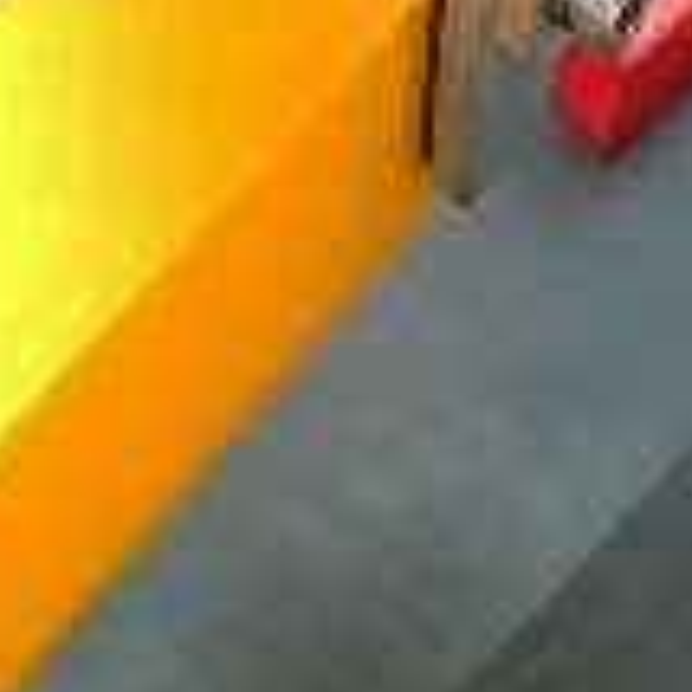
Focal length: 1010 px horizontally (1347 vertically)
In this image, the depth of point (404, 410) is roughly 0.376 meters.
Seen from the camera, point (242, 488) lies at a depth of 0.362 meters.
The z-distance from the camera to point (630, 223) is 0.411 meters.
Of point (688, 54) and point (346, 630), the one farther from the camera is point (688, 54).
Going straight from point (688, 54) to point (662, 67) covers 0.020 meters.
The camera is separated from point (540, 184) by 0.416 meters.
